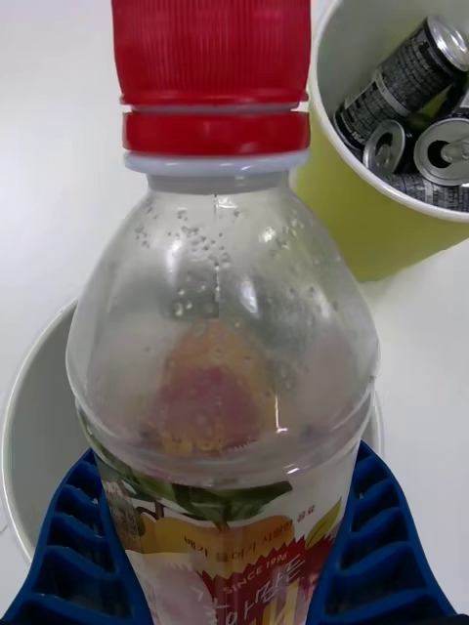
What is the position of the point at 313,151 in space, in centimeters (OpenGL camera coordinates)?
(6.1, 12.3, -29.0)

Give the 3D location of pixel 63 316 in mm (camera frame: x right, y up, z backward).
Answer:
(-97, -1, -220)

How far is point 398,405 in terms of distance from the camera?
1.402 ft

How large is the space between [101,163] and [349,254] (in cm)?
32.0

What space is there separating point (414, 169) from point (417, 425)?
270 mm

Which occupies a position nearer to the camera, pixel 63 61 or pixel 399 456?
pixel 399 456

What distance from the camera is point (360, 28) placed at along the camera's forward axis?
0.962 feet

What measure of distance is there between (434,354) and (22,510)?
1.377 ft

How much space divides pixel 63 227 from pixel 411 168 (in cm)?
37.8

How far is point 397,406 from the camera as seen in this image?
1.401 ft

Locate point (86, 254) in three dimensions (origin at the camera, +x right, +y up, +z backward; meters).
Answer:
(-0.172, 0.071, -0.448)

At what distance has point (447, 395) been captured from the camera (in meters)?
0.429

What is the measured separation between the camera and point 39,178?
46.5 cm

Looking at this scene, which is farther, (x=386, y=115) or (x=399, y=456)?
(x=399, y=456)

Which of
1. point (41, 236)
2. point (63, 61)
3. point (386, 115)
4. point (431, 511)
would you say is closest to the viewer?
point (386, 115)

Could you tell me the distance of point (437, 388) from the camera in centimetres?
43.1

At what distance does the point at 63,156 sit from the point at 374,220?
1.275 ft

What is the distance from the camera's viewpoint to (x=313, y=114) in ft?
0.845

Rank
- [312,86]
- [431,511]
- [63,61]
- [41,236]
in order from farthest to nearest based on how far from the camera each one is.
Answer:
[63,61], [41,236], [431,511], [312,86]

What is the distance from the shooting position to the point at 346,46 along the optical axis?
29.8 cm

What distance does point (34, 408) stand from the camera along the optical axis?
9.05 inches

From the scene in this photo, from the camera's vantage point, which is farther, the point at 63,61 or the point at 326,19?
the point at 63,61

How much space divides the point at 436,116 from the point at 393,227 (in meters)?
0.130
